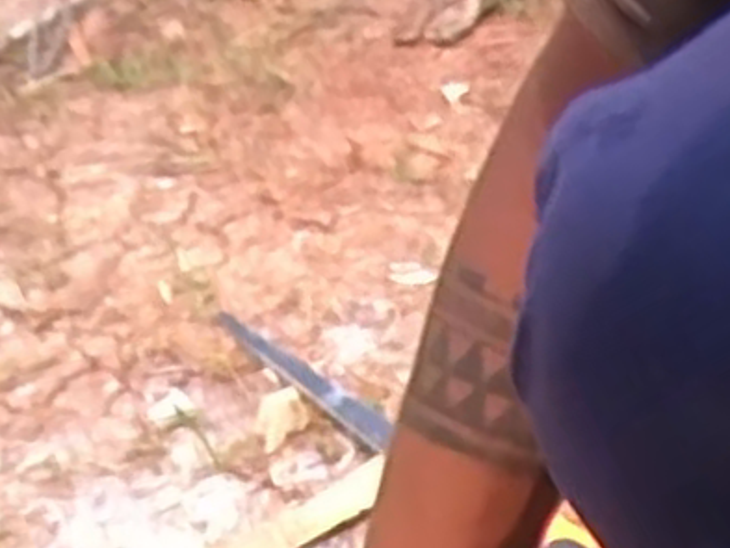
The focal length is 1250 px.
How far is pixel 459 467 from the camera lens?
422mm

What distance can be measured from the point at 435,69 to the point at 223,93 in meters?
0.225

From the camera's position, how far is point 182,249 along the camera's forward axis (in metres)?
1.092

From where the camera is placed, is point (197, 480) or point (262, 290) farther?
point (262, 290)

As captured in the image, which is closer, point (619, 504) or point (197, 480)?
point (619, 504)

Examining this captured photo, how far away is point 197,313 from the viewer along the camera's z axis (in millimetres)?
1019

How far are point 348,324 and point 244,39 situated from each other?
51.3cm

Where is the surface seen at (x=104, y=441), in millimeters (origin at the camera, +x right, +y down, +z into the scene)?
(-191, 123, 923)

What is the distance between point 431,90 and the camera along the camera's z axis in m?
1.268

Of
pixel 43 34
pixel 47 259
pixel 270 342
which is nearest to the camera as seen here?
pixel 270 342

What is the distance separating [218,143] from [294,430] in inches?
16.36

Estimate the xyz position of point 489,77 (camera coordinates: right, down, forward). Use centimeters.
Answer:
(12.6, -20.0, 126.1)

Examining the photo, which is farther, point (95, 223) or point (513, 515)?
point (95, 223)

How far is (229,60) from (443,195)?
1.193ft

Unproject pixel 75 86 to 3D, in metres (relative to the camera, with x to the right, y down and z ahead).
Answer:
(-0.314, -0.203, 1.346)

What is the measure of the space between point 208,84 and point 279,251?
0.307 meters

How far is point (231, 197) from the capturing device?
1147 millimetres

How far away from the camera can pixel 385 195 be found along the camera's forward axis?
3.707 ft

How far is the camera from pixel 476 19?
1356 millimetres

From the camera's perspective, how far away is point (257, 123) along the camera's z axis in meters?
1.267

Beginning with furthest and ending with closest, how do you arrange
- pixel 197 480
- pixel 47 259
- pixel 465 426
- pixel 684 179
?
pixel 47 259
pixel 197 480
pixel 465 426
pixel 684 179

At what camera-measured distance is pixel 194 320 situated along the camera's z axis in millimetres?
1013

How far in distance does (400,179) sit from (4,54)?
56.7 centimetres
